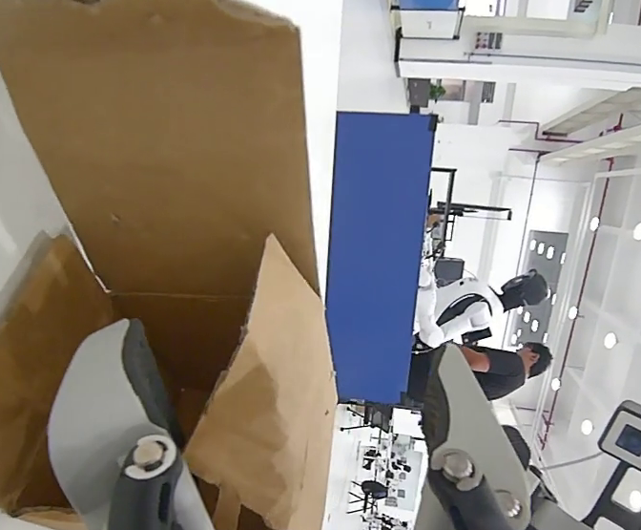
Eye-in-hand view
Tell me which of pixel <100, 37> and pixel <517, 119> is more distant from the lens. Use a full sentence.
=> Of the pair pixel <100, 37> and pixel <517, 119>, the one farther out is pixel <517, 119>.
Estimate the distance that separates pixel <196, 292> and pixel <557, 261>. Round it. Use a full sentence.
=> The actual distance between pixel <196, 292> and pixel <557, 261> is close to 856 cm.
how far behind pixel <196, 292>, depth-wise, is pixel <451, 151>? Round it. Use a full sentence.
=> From the camera, pixel <451, 151> is more distant than pixel <196, 292> by 782 cm.
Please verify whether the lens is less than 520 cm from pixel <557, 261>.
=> no
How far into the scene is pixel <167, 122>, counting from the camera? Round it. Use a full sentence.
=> Pixel <167, 122> lies at roughly 12 cm from the camera.
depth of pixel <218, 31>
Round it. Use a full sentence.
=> The distance between the camera and pixel <218, 31> comes out to 10 cm.
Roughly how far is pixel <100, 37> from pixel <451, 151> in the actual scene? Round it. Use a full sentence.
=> The vector from pixel <100, 37> to pixel <451, 151> has a length of 838 cm.
